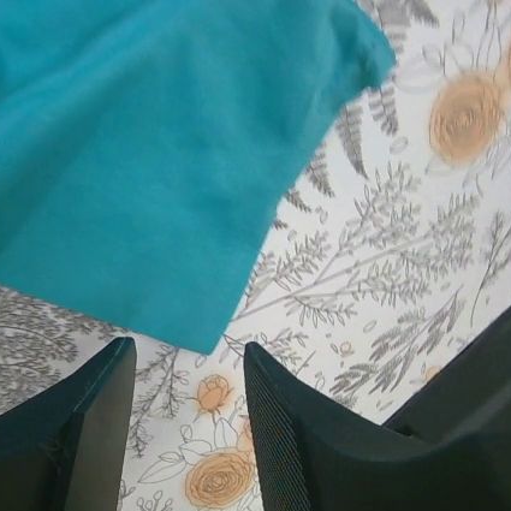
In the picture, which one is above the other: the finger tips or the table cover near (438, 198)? The table cover near (438, 198).
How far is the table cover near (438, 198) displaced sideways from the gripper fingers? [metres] Right: 0.121 m.
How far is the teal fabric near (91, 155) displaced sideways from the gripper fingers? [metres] Left: 0.034 m.
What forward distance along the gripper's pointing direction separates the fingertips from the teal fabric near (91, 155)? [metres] 0.062 m.
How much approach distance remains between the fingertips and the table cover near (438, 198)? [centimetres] 9.9 cm.
